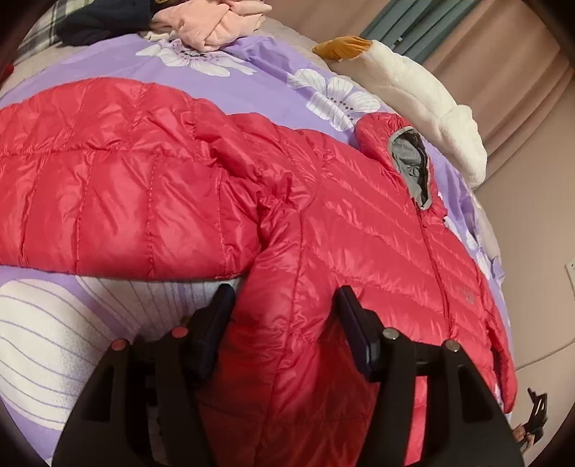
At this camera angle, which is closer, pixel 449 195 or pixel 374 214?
pixel 374 214

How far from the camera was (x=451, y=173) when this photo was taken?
41.0cm

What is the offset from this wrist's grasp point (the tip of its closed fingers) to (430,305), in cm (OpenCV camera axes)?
(11.8, 2.3, 1.7)

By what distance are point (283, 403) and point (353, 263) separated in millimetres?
82

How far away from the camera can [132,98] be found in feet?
0.298

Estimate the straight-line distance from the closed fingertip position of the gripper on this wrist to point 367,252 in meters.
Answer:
0.057

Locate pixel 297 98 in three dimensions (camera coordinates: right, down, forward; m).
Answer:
(0.016, -0.223, 0.310)

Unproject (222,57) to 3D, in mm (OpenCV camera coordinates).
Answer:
(-118, -325, 294)

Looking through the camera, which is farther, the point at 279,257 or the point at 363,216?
the point at 363,216

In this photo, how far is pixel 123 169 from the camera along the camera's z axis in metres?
0.080

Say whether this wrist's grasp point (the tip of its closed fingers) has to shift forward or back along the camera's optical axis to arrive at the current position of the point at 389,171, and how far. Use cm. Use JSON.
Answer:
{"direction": "forward", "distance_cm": 12.4}

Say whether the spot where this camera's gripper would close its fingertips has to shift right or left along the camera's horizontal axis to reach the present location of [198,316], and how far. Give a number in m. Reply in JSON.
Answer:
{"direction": "left", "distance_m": 0.036}

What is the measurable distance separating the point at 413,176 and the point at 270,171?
33.8 cm

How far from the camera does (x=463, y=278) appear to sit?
22.8cm

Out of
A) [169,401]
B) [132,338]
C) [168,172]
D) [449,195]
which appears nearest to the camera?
[169,401]

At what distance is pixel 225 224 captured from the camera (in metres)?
0.103

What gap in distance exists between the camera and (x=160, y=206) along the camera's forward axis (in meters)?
0.087

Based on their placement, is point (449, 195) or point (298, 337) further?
point (449, 195)

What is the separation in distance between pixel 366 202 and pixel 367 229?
0.039m

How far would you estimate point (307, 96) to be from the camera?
1.030 feet

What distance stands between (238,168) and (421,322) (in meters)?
0.154

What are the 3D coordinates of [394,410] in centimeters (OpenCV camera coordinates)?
(2.8, 4.6, 3.9)

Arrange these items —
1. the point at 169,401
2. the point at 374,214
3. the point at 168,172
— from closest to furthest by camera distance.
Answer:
the point at 169,401
the point at 168,172
the point at 374,214

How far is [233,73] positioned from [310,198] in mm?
286

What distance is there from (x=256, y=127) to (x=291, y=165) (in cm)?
4.8

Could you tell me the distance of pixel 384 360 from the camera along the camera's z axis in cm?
6.5

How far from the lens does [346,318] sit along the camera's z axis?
88 mm
